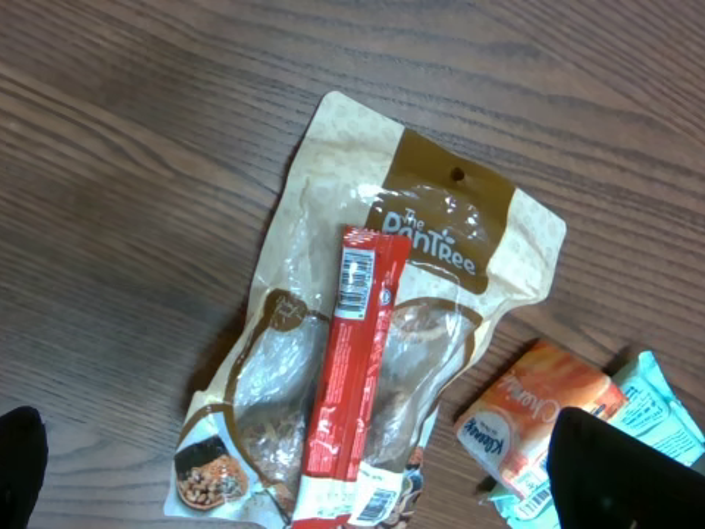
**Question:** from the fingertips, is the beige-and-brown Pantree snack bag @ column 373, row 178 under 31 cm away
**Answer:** yep

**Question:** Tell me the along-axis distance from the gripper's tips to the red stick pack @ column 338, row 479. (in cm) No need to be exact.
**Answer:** 10

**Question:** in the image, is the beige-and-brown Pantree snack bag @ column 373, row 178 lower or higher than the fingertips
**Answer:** higher

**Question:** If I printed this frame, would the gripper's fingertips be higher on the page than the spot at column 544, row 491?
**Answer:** yep

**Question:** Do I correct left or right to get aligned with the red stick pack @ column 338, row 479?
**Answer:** right

